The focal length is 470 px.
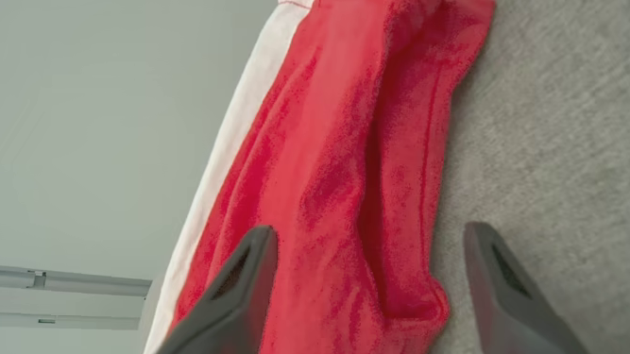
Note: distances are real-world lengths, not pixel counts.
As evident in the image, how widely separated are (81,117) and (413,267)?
2.455 ft

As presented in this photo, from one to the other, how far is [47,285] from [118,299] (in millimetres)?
156

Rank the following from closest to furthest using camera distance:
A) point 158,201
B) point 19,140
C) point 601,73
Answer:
1. point 601,73
2. point 19,140
3. point 158,201

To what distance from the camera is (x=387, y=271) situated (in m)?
0.121

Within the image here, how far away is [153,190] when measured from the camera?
3.010ft

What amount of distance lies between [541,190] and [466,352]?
43mm

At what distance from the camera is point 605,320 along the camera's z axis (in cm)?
8.1

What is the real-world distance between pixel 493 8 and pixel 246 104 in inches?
5.32

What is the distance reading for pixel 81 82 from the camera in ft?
2.285

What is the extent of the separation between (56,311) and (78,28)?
0.738 meters

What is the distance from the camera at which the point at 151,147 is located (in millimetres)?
817

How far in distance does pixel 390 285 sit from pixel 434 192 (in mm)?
28

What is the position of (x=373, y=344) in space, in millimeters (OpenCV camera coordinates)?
(15, 42, 115)

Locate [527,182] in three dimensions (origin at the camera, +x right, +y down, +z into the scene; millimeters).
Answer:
(49, 1, 104)

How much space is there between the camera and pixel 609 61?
3.65 inches

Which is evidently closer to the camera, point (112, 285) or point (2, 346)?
point (2, 346)

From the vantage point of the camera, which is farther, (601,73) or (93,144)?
(93,144)

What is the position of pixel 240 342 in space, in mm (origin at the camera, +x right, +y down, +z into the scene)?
(-13, 30, 84)

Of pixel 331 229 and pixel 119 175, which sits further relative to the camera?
pixel 119 175

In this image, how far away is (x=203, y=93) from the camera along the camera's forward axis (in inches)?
28.63

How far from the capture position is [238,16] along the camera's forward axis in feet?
2.045

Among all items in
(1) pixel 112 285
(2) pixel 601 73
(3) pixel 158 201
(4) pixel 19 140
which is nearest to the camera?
(2) pixel 601 73

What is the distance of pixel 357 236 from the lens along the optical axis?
0.400 feet
